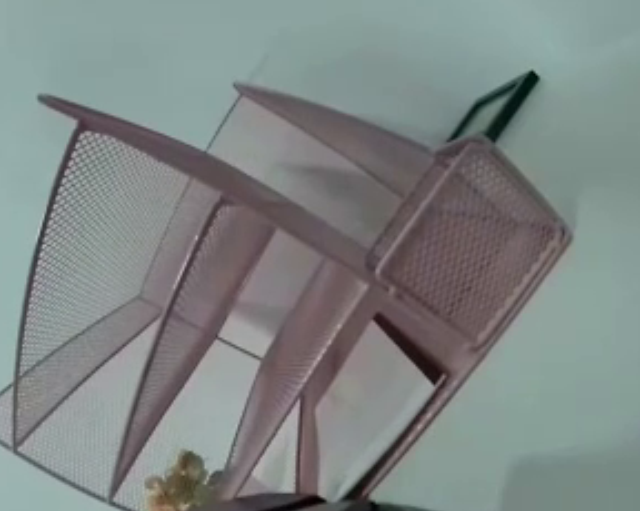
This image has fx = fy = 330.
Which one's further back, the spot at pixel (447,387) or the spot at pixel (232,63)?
The farther one is the spot at pixel (232,63).

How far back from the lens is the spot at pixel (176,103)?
Roughly 48.8cm from the viewpoint.

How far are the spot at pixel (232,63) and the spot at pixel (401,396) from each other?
Just about 49.5cm.

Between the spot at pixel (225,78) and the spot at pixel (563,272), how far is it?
The distance is about 49.8cm.

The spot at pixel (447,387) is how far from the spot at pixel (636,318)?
Around 11.1cm.

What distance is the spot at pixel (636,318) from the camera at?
9.5cm or so.

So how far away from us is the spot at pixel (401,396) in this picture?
The camera is 21.2cm from the spot at pixel (401,396).

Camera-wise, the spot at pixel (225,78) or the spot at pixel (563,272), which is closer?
It looks like the spot at pixel (563,272) is nearer.

